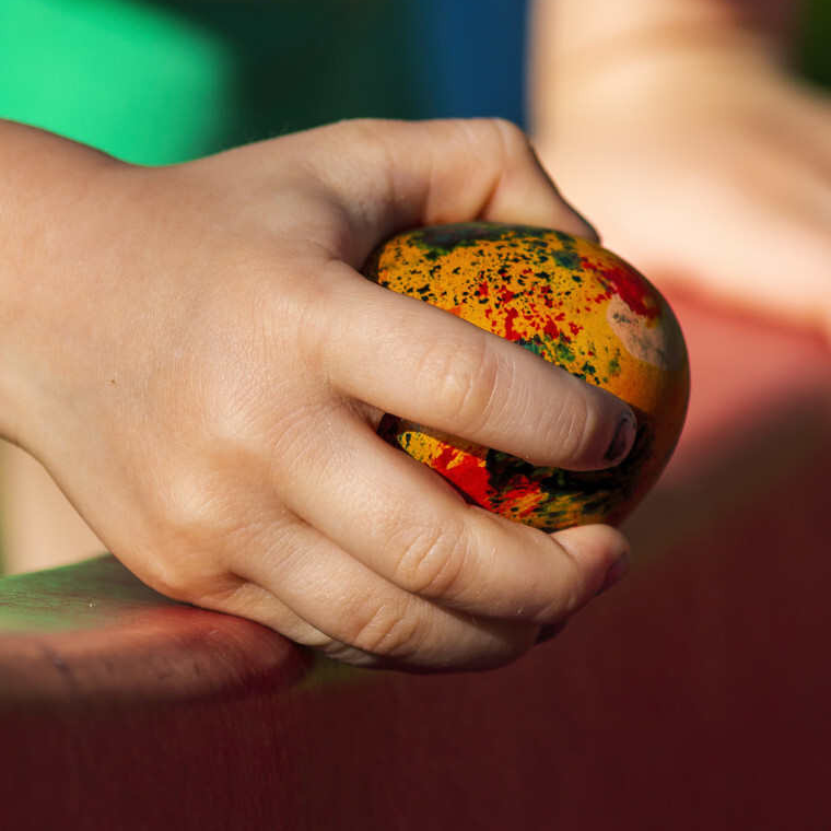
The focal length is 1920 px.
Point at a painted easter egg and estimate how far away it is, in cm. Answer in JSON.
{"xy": [564, 334], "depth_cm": 26.9}
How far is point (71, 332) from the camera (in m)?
0.264
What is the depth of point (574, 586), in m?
0.259
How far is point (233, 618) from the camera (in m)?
0.269
